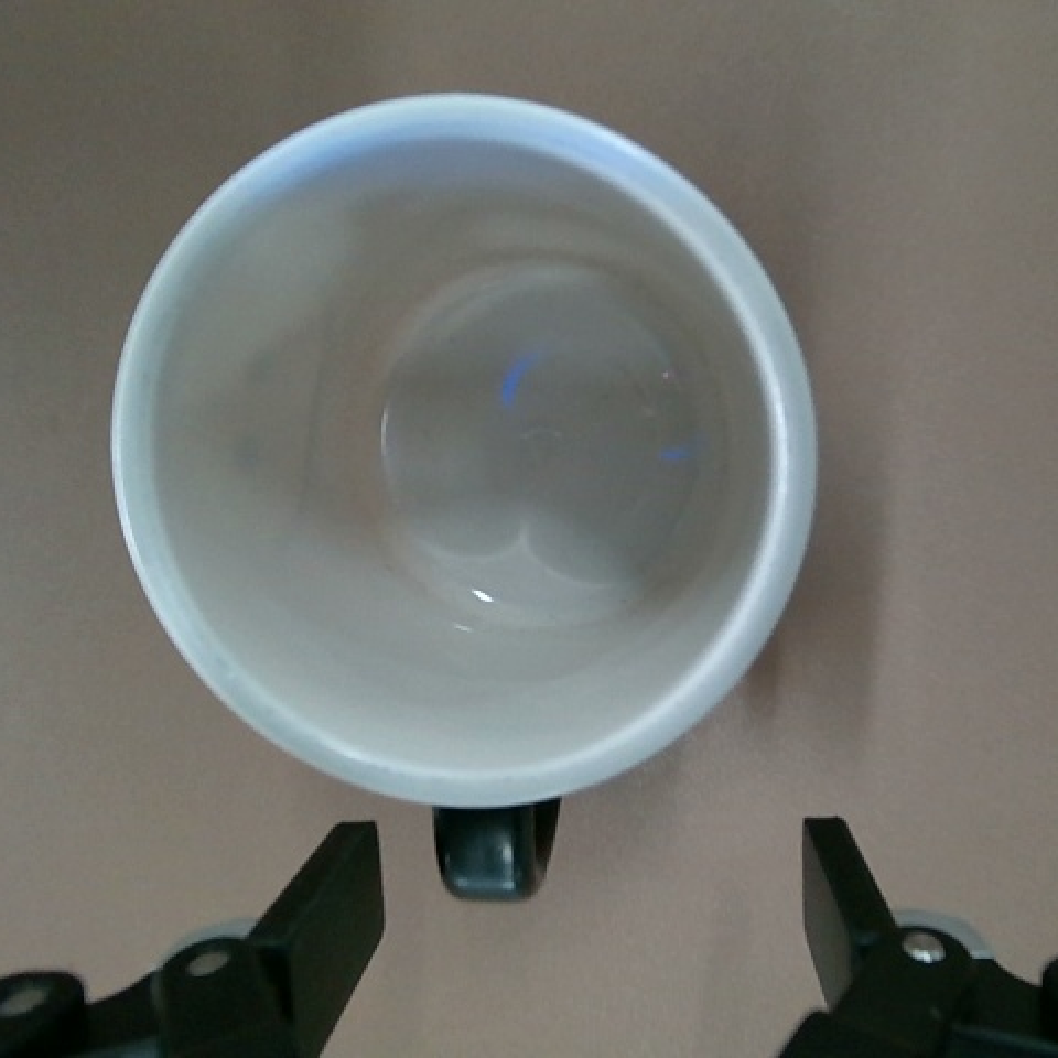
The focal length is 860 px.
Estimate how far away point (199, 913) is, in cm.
21.4
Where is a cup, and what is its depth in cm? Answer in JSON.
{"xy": [463, 430], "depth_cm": 19.9}
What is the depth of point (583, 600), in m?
0.204
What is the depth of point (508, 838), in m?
0.136
